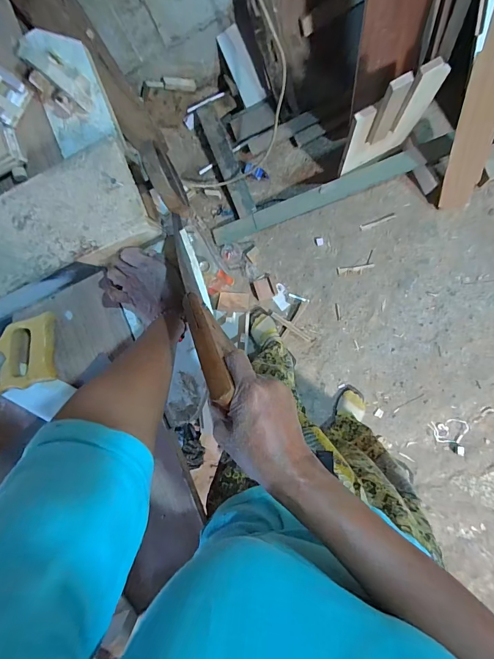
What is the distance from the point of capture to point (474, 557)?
109.2 cm

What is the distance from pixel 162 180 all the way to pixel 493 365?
116.5 cm

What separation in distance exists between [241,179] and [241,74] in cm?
30.0

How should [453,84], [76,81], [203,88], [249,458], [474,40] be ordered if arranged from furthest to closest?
[203,88], [453,84], [474,40], [76,81], [249,458]

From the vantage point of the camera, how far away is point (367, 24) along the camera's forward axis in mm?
800

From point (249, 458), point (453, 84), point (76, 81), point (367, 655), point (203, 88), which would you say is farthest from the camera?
point (203, 88)

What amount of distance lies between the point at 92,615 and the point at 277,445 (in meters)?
0.145

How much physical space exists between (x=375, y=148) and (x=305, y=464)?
1056mm

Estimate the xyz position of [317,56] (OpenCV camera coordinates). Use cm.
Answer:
(20.7, -80.8, 101.0)

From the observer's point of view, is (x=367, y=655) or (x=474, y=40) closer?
(x=367, y=655)

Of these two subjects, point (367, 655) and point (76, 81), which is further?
point (76, 81)

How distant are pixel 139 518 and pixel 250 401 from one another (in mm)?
105

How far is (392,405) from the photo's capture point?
1142 mm

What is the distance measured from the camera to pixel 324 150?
46.55 inches

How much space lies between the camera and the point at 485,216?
3.621ft

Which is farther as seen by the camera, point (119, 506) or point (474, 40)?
point (474, 40)

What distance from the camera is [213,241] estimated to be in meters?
1.218

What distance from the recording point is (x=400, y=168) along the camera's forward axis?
42.65 inches

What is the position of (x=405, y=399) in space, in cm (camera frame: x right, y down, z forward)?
(52.7, 23.3, 113.4)

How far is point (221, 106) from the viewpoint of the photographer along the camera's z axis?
1.175m

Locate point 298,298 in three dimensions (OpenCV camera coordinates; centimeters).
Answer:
(17.8, -11.0, 119.1)

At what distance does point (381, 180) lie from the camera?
43.72 inches

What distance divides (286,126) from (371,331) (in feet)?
2.445
